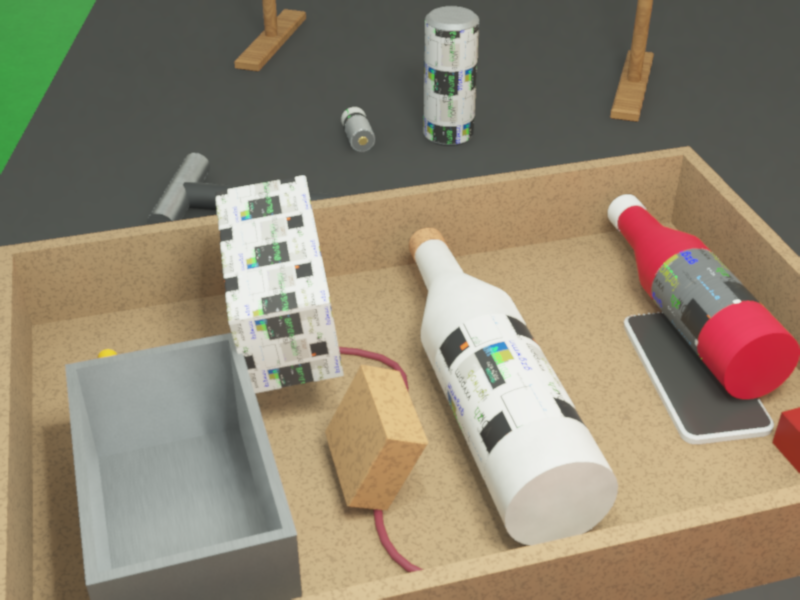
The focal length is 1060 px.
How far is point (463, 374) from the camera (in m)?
0.730
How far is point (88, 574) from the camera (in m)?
0.566
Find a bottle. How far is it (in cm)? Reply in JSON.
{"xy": [510, 404], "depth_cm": 68.9}
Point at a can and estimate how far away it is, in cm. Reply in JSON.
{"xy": [450, 75], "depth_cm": 105.6}
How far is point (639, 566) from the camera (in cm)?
61.9
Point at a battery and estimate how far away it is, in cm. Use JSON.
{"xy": [358, 129], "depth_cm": 108.6}
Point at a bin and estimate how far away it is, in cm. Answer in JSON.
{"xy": [178, 478], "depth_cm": 73.2}
